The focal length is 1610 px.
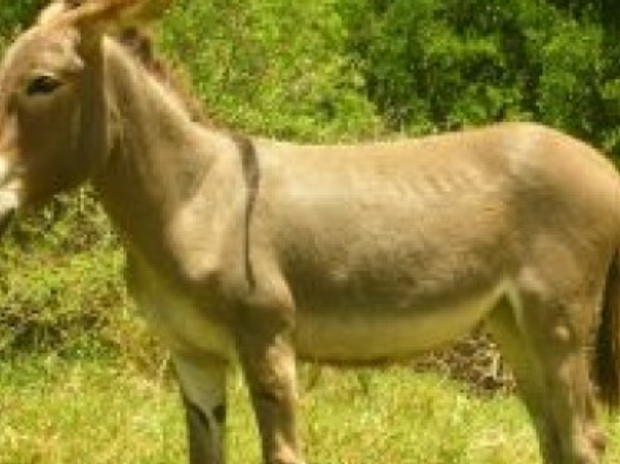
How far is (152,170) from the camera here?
5168 mm

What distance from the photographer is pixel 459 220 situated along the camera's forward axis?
17.5ft

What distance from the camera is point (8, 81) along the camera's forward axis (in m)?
4.84

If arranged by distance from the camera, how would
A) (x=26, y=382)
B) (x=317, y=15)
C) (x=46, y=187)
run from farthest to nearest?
1. (x=317, y=15)
2. (x=26, y=382)
3. (x=46, y=187)

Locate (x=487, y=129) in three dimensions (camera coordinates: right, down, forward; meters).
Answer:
(0.62, -0.36, 5.60)

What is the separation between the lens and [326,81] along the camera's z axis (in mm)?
9662

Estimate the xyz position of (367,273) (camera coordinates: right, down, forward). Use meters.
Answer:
(0.19, 0.13, 5.24)

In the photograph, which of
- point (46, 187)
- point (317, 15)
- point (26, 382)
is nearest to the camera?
point (46, 187)

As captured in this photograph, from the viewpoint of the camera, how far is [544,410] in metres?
5.69

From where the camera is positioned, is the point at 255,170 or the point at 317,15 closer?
the point at 255,170

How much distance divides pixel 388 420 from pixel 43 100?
2.68 metres

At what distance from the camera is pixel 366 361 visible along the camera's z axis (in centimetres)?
536

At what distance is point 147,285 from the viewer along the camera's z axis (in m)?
5.21

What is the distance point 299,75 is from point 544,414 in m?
4.39

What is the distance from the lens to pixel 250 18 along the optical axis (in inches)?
379

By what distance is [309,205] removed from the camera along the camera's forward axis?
206 inches

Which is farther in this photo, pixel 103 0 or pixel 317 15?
pixel 317 15

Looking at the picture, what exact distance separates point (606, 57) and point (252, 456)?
5.91m

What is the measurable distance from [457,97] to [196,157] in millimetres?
6423

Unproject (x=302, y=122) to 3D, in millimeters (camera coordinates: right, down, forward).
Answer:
(-40, -615, 9095)

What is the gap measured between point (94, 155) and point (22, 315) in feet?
11.7

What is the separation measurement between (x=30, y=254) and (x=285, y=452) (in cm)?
385

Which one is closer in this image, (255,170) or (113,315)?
(255,170)
